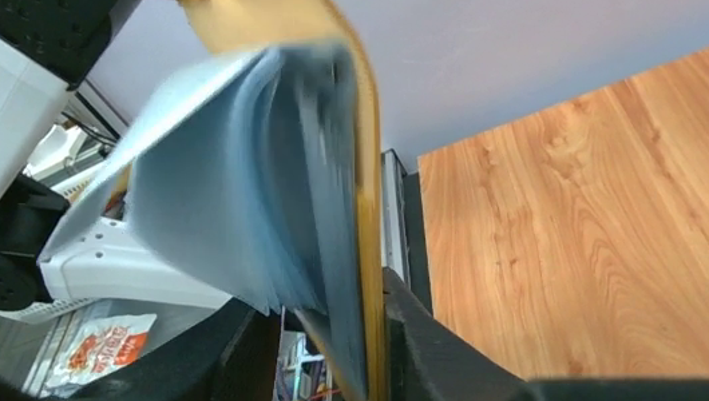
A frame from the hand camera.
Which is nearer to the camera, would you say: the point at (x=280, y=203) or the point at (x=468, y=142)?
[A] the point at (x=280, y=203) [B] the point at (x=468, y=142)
A
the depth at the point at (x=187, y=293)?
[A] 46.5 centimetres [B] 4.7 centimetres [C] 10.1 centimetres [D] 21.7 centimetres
A
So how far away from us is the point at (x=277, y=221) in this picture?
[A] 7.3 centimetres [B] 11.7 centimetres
B
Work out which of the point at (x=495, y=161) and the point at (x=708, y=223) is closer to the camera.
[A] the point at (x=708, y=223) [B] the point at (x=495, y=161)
A
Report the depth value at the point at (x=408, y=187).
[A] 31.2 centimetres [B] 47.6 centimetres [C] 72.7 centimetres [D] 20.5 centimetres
C
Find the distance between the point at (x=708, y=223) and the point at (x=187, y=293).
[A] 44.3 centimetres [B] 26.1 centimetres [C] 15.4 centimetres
A
